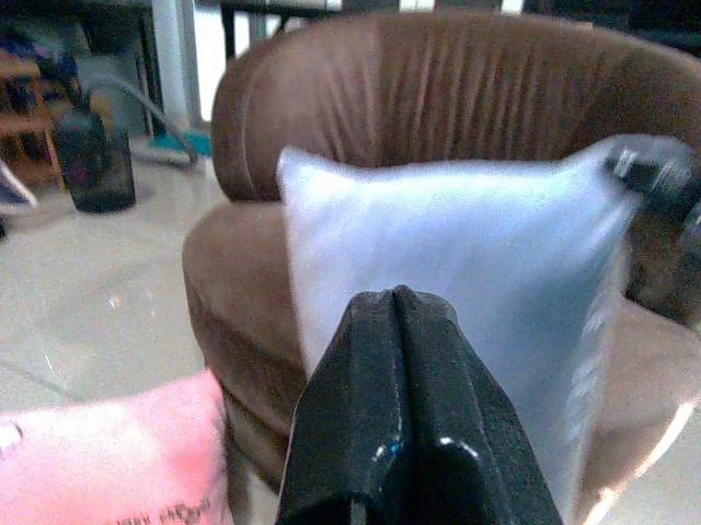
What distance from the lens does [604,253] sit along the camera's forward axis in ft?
0.804

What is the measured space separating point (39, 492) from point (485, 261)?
597 mm

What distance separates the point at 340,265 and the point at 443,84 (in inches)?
24.51

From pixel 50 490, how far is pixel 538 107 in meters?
0.891

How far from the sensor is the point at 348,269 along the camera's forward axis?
0.302 metres

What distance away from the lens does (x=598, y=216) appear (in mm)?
244

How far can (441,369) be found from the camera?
0.211 ft

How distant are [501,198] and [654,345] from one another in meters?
0.394

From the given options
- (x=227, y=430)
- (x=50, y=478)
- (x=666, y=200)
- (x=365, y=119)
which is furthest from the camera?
(x=365, y=119)

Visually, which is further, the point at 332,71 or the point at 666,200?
the point at 332,71

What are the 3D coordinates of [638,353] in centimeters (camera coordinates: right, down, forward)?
(31.9, 10.5, 50.0)

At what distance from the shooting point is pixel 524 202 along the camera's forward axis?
254 mm

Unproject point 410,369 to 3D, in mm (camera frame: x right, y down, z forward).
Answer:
(8, 16, 66)

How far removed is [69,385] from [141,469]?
0.387m

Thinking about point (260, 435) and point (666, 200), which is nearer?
point (666, 200)

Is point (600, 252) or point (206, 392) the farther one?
point (206, 392)

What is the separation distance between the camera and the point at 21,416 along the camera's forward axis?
60.4 centimetres

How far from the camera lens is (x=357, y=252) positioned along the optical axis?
0.976 feet

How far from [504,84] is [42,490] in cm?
90.1

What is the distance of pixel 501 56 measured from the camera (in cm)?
78.9

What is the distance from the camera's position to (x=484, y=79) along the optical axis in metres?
0.791

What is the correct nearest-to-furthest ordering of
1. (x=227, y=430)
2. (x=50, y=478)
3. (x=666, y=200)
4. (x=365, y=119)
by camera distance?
(x=666, y=200) → (x=50, y=478) → (x=227, y=430) → (x=365, y=119)

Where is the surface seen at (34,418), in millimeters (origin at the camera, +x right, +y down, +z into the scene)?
(-436, 214, 599)
